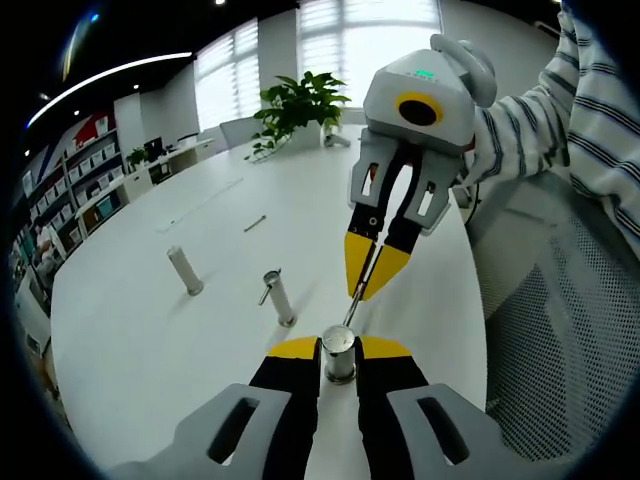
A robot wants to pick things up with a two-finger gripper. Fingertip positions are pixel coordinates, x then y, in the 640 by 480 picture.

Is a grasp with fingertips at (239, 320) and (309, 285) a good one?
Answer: Yes

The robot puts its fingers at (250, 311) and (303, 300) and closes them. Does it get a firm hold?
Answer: Yes

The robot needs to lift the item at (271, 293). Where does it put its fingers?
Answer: [[256, 288], [303, 319]]

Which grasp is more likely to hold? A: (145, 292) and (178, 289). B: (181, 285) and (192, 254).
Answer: B

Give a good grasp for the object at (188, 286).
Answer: [[170, 278], [197, 260]]

